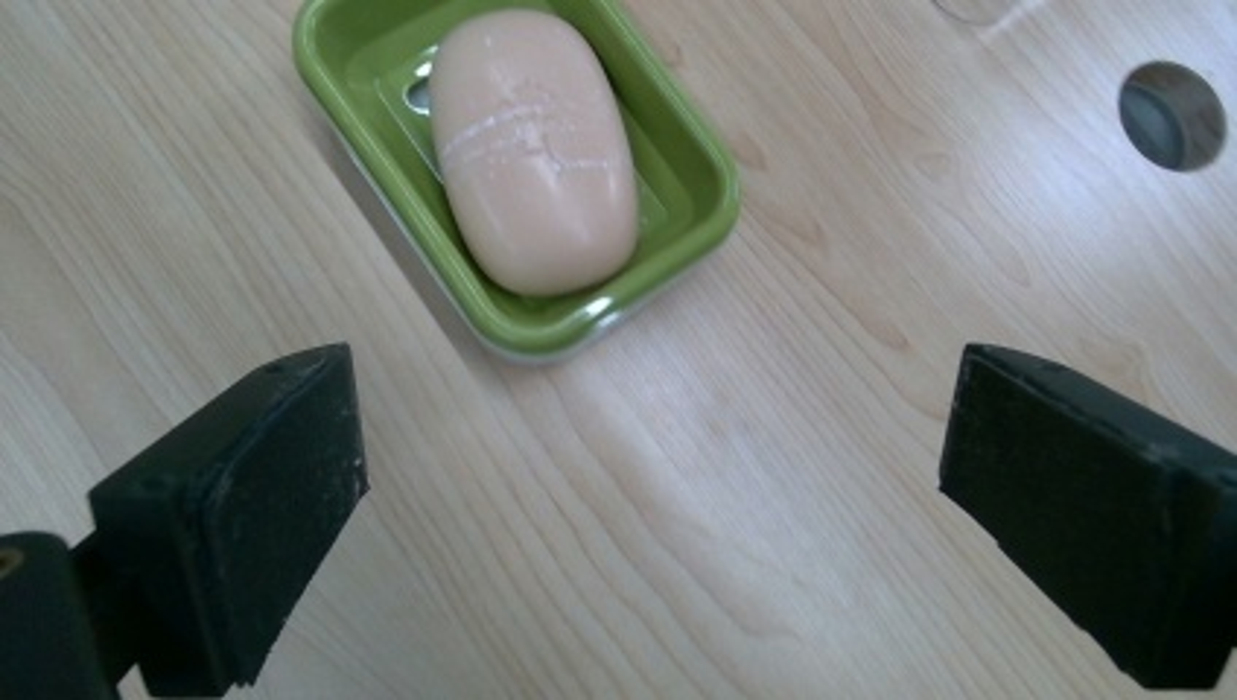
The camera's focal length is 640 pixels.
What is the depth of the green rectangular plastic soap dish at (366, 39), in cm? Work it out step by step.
Actual size ≈ 10.1 cm
Opposite edges: (392, 212), (640, 37)
Apparent size = sqrt((640 - 392)^2 + (212 - 37)^2) = 304 px
Depth = focal length * actual size / apparent size = 640 * 10.1 / 304 = 21.3 cm
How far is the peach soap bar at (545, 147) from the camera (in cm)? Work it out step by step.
Actual size ≈ 5.5 cm
Opposite edges: (441, 174), (622, 129)
Apparent size = sqrt((622 - 441)^2 + (174 - 129)^2) = 187 px
Depth = focal length * actual size / apparent size = 640 * 5.5 / 187 = 18.8 cm
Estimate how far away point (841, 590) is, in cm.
21.1
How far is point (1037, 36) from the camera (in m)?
0.258
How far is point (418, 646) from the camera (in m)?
0.193
